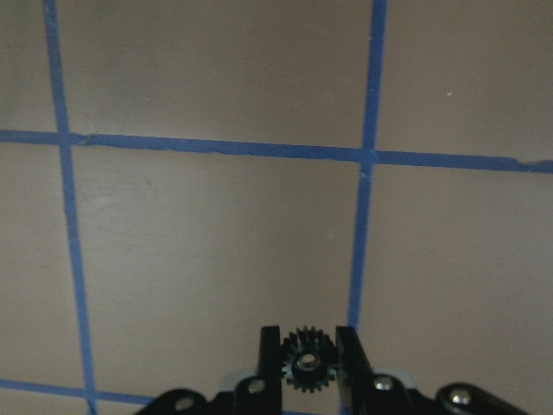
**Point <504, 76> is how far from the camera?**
10.9 inches

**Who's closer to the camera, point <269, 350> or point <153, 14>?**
point <269, 350>

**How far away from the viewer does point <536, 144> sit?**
11.3 inches

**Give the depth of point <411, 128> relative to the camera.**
11.5 inches

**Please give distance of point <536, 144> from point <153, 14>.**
11.5 inches

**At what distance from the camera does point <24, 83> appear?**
12.2 inches

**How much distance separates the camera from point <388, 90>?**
11.3 inches

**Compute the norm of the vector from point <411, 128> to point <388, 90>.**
1.3 inches

